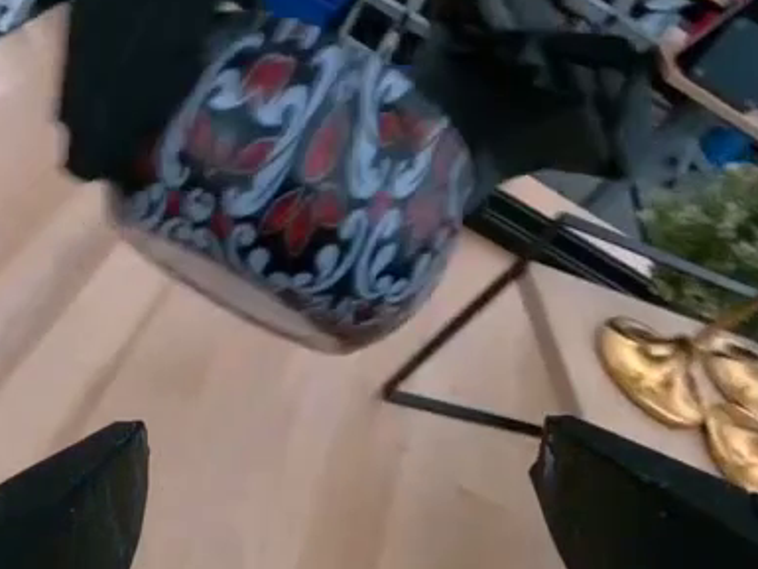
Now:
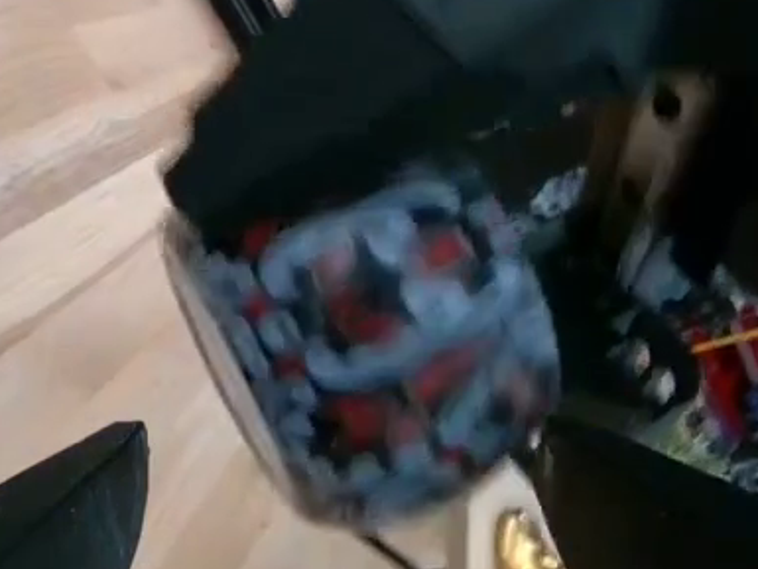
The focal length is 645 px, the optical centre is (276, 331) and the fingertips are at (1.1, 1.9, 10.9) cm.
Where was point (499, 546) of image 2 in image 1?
[605, 359]
